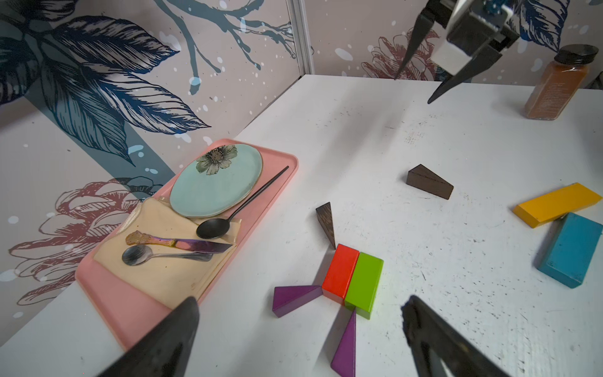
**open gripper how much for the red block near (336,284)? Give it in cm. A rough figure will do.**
3 centimeters

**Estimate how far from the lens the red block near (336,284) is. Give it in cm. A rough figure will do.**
25 centimeters

